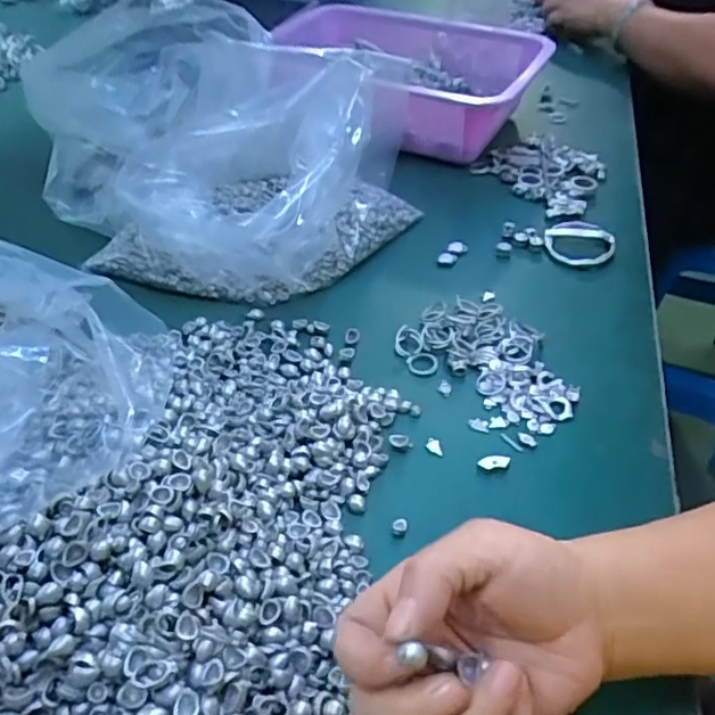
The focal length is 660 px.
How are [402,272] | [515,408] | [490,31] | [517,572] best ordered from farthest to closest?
[490,31] → [402,272] → [515,408] → [517,572]

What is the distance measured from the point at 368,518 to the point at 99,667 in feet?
0.507

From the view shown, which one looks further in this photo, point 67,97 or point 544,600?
point 67,97

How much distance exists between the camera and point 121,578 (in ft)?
1.019

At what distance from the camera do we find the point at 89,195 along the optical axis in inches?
25.01

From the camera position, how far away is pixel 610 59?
2.629ft

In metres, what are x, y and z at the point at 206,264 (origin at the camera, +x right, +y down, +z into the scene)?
(-0.116, -0.071, 0.507)

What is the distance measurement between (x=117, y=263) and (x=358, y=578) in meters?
0.334

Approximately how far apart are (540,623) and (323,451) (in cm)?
17.4

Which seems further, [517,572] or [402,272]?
[402,272]

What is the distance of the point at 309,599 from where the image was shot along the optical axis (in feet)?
1.101

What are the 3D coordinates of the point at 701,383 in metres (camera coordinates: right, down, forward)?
(0.600, 0.045, 1.152)

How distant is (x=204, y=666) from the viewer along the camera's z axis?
289 millimetres

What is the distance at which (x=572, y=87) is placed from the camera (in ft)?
2.527

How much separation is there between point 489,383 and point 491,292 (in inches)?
3.98

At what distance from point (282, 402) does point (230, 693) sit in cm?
18.0

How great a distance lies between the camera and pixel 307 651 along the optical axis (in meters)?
0.315

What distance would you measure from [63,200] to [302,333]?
0.297 metres

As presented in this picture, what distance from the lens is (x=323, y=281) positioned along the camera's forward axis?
0.539 meters

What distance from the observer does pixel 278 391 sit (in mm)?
444

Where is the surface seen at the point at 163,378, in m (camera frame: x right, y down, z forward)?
(-0.127, 0.014, 0.434)

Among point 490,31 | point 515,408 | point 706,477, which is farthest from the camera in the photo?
point 706,477

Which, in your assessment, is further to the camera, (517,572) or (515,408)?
(515,408)
